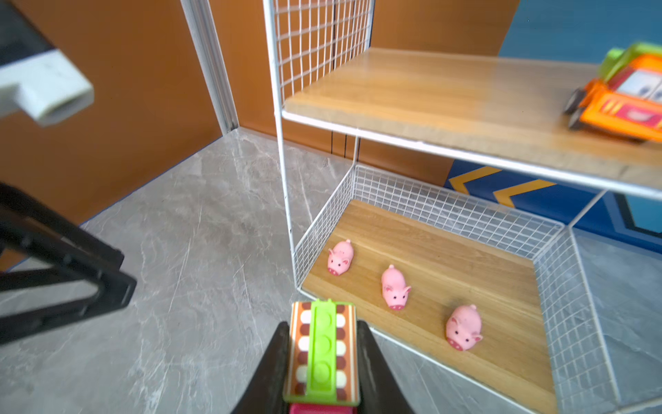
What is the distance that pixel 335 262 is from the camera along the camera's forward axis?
31.9cm

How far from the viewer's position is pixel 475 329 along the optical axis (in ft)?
0.844

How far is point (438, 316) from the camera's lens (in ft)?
0.952

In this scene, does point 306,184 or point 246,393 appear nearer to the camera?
point 246,393

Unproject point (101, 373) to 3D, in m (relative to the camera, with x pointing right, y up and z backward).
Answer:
(-0.252, -0.186, -0.264)

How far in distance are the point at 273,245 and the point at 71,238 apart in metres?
0.247

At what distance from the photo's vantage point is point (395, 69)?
0.216 metres

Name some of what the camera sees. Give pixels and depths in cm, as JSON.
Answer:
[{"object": "green roof", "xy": [322, 354], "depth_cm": 7.6}]

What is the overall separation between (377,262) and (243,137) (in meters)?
0.485

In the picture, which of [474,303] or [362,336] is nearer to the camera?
[362,336]

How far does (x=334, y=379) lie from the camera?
71 mm

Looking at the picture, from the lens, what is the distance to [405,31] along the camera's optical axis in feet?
1.276

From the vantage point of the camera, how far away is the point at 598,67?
8.04 inches

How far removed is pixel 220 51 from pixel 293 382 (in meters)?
0.710

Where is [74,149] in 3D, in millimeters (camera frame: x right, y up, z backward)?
(-453, 86, -423)

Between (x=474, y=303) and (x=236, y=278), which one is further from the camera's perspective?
(x=236, y=278)

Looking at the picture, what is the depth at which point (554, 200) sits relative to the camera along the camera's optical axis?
0.425 m

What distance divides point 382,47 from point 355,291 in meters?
0.392
